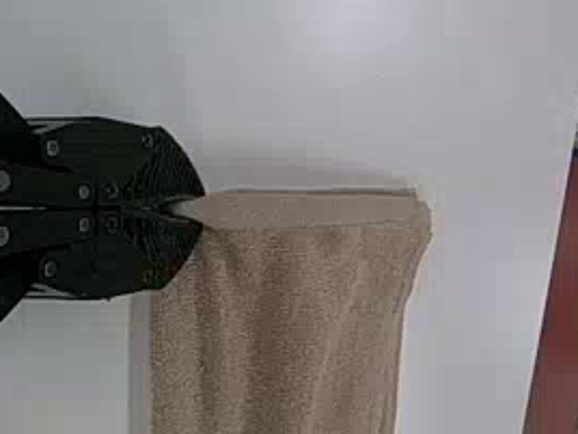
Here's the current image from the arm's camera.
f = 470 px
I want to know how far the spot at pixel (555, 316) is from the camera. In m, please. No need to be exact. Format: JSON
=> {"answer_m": 2.1}
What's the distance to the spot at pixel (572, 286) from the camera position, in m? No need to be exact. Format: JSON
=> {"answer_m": 2.1}
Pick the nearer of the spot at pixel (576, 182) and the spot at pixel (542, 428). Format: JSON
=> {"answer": "spot at pixel (576, 182)"}
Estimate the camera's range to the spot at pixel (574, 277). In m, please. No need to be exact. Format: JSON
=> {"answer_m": 2.1}
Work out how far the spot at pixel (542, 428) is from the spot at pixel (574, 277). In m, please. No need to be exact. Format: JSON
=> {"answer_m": 0.8}
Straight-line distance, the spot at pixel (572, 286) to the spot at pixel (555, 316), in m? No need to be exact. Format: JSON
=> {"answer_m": 0.2}
